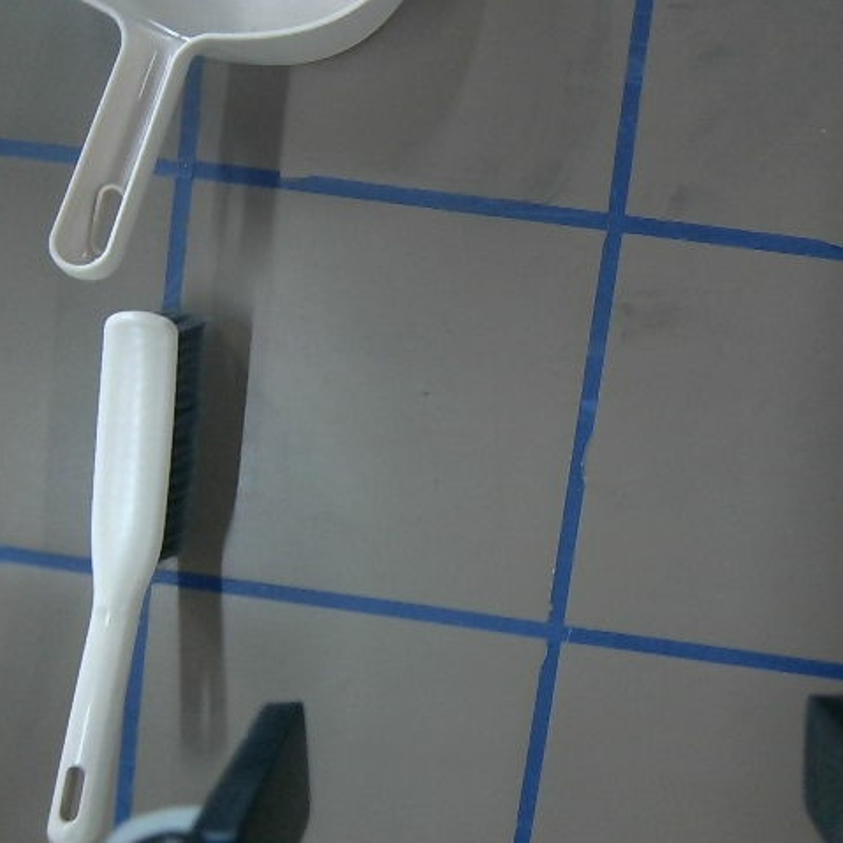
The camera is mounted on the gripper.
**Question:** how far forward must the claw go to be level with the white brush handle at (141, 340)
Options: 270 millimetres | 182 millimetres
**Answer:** 270 millimetres

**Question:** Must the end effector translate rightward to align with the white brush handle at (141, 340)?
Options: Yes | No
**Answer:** No

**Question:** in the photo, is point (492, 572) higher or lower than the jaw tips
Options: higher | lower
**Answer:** higher

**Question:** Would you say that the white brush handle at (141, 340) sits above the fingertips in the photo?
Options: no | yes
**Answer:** yes

